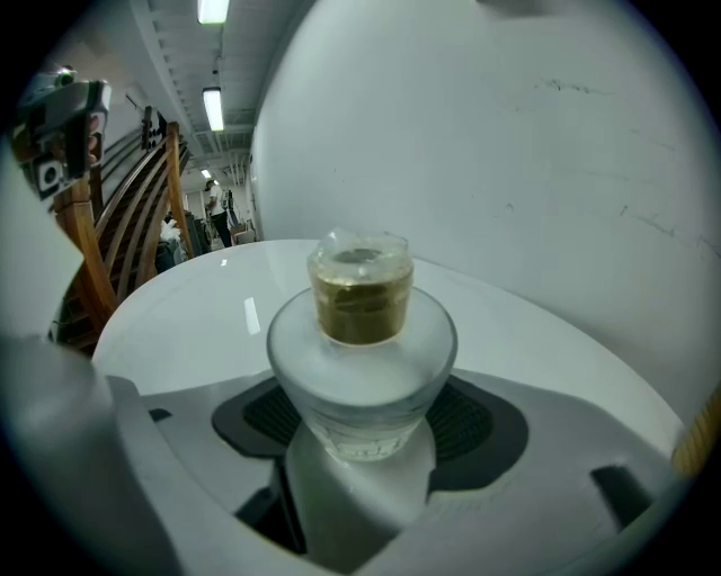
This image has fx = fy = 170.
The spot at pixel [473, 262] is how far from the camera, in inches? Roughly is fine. The camera is 10 in from the spot at pixel [473, 262].
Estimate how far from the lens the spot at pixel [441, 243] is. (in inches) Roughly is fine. 12 in or so.
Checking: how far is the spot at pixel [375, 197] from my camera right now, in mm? Roughly 406 mm from the viewpoint.
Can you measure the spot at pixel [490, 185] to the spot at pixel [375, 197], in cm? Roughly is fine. Somewhere around 27 cm.
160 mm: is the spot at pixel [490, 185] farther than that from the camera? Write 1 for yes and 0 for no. 1
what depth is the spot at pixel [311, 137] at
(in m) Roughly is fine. Roughly 0.58 m.
